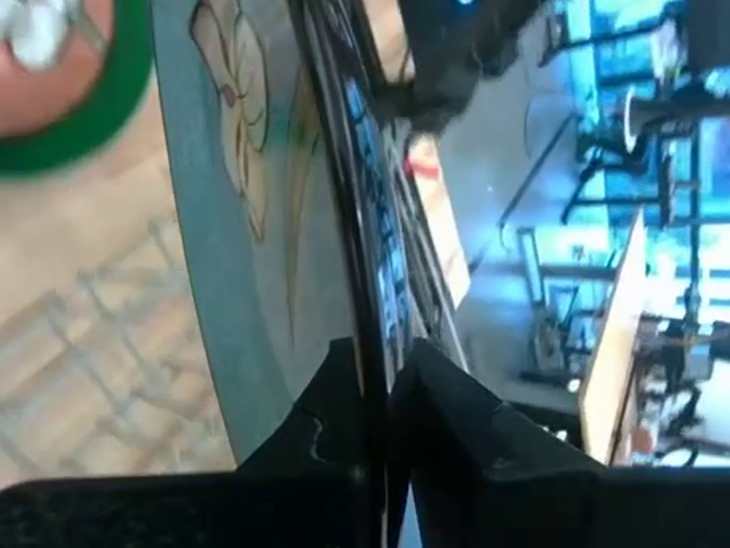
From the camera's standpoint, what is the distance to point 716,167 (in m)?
4.114

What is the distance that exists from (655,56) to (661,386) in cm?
225.8

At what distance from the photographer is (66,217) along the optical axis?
14.96 inches

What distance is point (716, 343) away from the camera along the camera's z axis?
3.636 meters

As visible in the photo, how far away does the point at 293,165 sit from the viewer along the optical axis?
122mm

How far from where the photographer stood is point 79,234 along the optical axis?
0.388m

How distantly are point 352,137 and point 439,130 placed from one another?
1.876 feet

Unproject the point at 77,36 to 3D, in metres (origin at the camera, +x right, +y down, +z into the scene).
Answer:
(-0.201, -0.166, 0.355)

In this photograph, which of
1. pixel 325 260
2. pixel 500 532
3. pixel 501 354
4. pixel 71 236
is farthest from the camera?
pixel 501 354

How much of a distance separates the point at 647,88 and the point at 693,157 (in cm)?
82.8

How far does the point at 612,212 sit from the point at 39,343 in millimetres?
4665

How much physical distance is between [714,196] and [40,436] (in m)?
4.970

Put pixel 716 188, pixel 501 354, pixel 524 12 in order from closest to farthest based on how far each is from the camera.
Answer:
pixel 524 12 → pixel 501 354 → pixel 716 188

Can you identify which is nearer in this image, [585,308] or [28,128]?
[28,128]

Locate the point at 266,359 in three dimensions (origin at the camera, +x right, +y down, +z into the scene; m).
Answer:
(-0.029, 0.025, 0.154)

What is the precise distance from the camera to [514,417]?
0.237 feet

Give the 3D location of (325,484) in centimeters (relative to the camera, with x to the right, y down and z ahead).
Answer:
(-0.3, 1.5, 3.6)

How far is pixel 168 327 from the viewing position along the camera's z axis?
1.501ft

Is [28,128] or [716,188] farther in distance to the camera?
[716,188]

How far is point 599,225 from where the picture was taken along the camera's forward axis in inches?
176.09

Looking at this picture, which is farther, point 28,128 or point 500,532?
point 28,128

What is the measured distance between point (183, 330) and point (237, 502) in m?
0.465

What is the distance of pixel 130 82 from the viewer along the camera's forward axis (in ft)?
1.251
